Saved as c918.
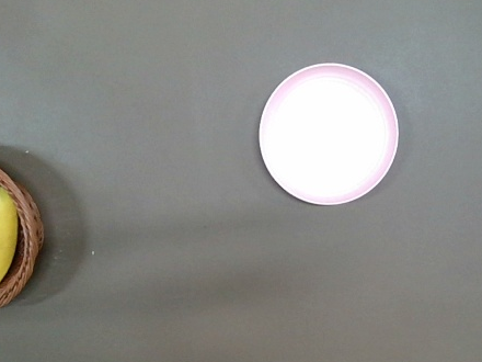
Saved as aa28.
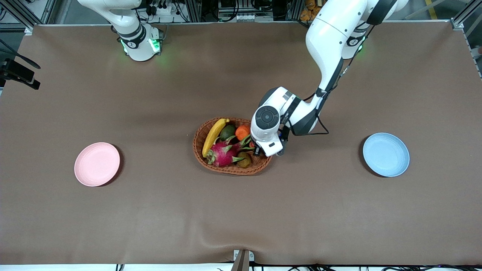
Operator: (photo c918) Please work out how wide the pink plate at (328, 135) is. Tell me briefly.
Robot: Looks like 7.7 in.
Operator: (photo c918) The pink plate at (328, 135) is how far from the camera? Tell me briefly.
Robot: 23.8 in.
